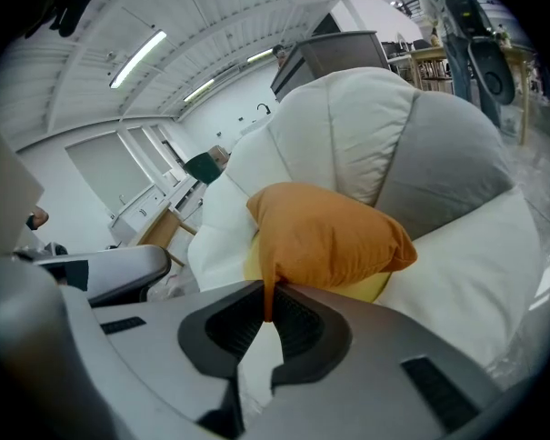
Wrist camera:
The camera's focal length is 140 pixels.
(1) From this vantage point, how far off is the spot at (238,113)? No need to be exact. Reply in plain English.
Solution: I'd say 13 feet.
(2) Estimate depth: the spot at (225,155). No need to be exact. Reply in plain English.
Solution: The depth is 14 feet.
(3) Is the spot at (395,171) nearer than 2 feet to the camera or not? True or false?
Solution: true
(4) How far does the spot at (176,115) lie from the point of view of this shot? No need to be exact. Reply in plain English.
Solution: 12 feet.
(5) Report the depth difference of the spot at (251,93) with respect to the spot at (167,196). No need to be exact. Reply in plain English.
Solution: The gap is 3 feet.
(6) What is the true 3D distance from the spot at (176,115) to the spot at (250,190)? No need to be exact. Reply in plain English.
Solution: roughly 21 feet
(7) What is the true 3D distance from the spot at (395,171) to the spot at (225,155)? No need to be exact. Reply in plain English.
Solution: roughly 16 feet
